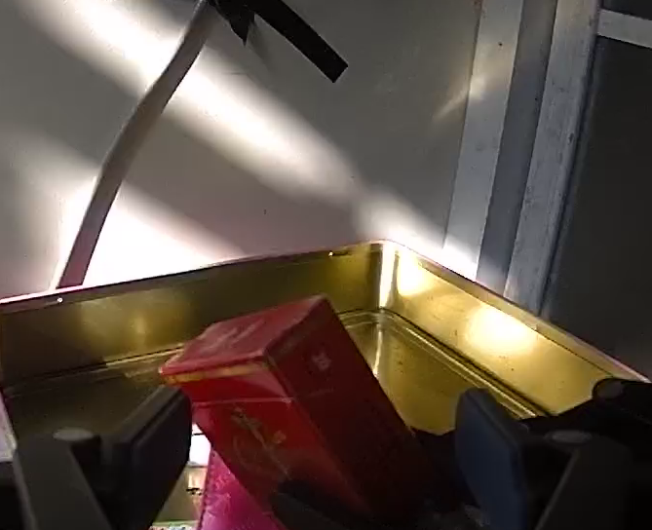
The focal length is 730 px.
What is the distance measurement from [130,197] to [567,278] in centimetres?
40.5

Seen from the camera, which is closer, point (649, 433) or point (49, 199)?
point (649, 433)

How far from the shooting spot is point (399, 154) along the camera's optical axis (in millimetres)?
604

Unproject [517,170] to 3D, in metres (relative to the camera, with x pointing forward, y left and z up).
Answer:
(0.640, -0.173, 0.085)

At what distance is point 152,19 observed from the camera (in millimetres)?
421

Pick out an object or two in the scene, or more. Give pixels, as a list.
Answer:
- open gold tin [244,290]
- red box [312,388]

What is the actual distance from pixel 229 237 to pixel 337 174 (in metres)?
0.104

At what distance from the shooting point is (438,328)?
0.523 metres

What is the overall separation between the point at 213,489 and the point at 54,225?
0.243 m

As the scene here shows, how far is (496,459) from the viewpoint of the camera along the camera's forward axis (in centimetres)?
11.8

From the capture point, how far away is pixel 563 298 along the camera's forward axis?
2.167 feet

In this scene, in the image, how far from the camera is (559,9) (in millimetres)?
580

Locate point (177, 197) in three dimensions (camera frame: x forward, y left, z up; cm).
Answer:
(48.4, 10.0, 4.6)

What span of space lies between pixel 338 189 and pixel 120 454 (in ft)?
1.561

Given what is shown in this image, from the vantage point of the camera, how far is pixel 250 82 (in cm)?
48.7

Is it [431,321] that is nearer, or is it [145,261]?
[145,261]

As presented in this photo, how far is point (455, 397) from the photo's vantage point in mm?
474

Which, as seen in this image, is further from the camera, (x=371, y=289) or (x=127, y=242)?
(x=371, y=289)
